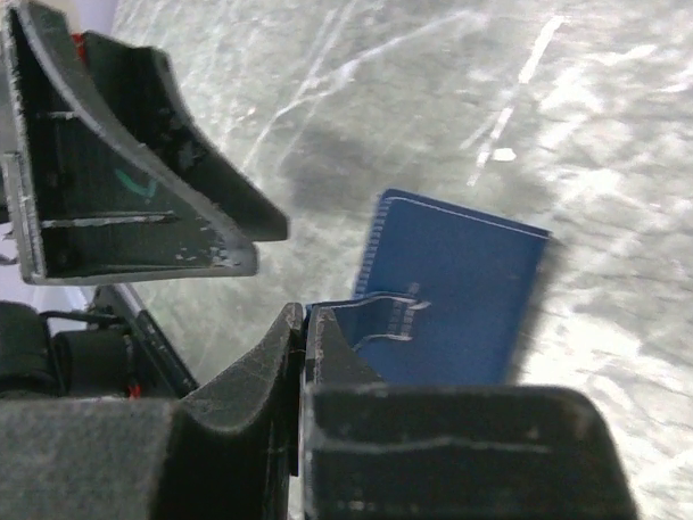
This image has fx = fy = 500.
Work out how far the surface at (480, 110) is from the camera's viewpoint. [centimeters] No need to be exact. Estimated at 24 centimeters.
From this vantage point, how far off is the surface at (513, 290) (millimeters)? The depth is 216 millimeters.
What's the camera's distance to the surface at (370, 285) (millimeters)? I'd estimate 210 millimeters.
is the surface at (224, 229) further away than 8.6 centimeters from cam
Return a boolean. true
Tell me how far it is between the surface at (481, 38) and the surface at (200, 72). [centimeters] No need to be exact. Approximately 26 centimeters.
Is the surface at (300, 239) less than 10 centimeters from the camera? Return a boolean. false
